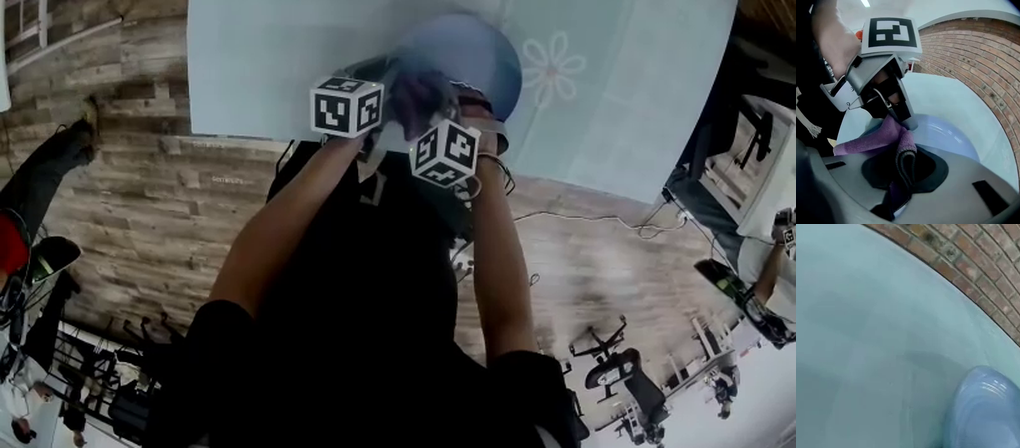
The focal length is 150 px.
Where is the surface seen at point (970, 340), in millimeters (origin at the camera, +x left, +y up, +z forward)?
(-131, -6, 296)

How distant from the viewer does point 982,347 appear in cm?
31.3

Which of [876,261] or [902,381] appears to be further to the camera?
[876,261]

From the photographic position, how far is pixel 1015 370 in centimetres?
36.2

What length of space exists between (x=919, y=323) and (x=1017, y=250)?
0.581 meters

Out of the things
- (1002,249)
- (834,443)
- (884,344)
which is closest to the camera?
(834,443)

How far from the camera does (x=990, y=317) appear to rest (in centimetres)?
66.6

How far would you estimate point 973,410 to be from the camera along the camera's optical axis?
0.127m

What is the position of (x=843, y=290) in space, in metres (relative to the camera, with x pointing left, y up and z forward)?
(0.079, 0.056, 0.185)

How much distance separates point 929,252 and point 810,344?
0.553 m

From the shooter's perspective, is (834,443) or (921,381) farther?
(921,381)

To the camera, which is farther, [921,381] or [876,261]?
[876,261]

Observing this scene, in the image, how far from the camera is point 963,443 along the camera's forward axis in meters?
0.102

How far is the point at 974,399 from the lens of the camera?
0.135m

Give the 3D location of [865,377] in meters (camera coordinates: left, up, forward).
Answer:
(0.036, -0.032, 0.119)

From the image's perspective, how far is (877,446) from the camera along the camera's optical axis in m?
0.083

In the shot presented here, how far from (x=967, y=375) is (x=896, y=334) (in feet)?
0.357

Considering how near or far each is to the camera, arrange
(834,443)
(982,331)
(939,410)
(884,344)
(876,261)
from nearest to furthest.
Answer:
(834,443), (939,410), (884,344), (876,261), (982,331)

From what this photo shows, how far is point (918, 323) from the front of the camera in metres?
0.225

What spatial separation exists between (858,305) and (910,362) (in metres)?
0.091

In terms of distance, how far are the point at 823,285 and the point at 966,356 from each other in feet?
0.751

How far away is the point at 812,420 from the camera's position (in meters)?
0.078

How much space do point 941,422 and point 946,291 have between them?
396 millimetres
